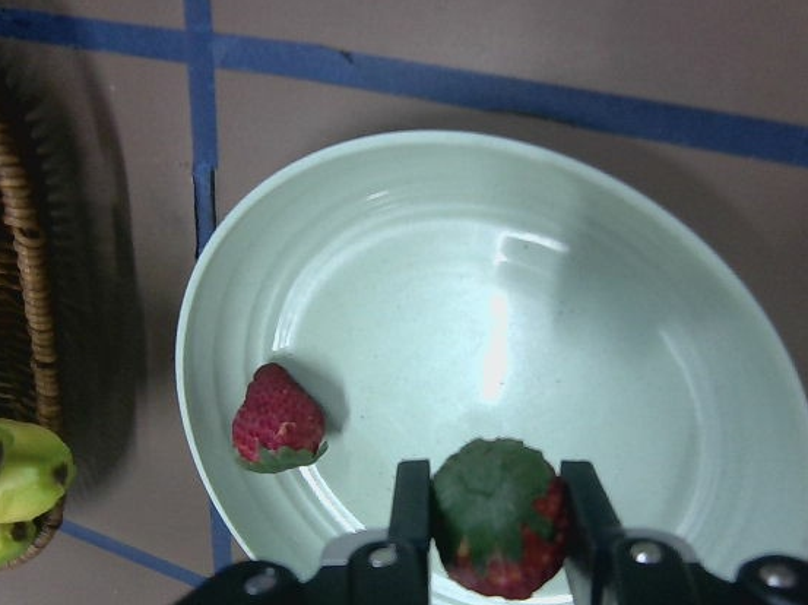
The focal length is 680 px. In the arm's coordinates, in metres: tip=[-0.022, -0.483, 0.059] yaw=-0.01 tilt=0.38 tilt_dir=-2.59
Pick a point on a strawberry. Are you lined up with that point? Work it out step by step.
Strawberry: pixel (498, 515)
Going straight down, the gripper lands at: (497, 500)
Gap right in the picture ≈ 0.007 m
Gap up in the picture ≈ 0.017 m (as if seen from straight overhead; perspective puts the point's pixel below the landing spot)
Picture right, in the arm's axes = (cos(yaw), sin(yaw)) = (cos(-0.01), sin(-0.01)) = (1.000, -0.010)
Picture up, in the arm's axes = (-sin(yaw), cos(yaw)) = (0.010, 1.000)
Move = gap right * picture right + gap up * picture up = 0.007 * (1.000, -0.010) + 0.017 * (0.010, 1.000) = (0.007, 0.017) m
Goal = tip + move = (-0.022, -0.483) + (0.007, 0.017) = (-0.015, -0.466) m
Length of the move = sqrt(0.007^2 + 0.017^2) = 0.018 m
Lined up (within 0.02 m)? 0.018 < 0.02, so yes
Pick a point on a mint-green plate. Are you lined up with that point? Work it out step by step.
Mint-green plate: pixel (656, 351)
Going straight down, the gripper lands at: (497, 500)
Gap right in the picture ≈ 0.030 m
Gap up in the picture ≈ 0.019 m
Picture right, in the arm's axes = (cos(yaw), sin(yaw)) = (cos(-0.01), sin(-0.01)) = (1.000, -0.010)
Picture up, in the arm's axes = (-sin(yaw), cos(yaw)) = (0.010, 1.000)
Move = gap right * picture right + gap up * picture up = 0.030 * (1.000, -0.010) + 0.019 * (0.010, 1.000) = (0.030, 0.019) m
Goal = tip + move = (-0.022, -0.483) + (0.030, 0.019) = (0.008, -0.464) m
Length of the move = sqrt(0.030^2 + 0.019^2) = 0.036 m
Lined up (within 0.02 m)? 0.036 >= 0.02, so no
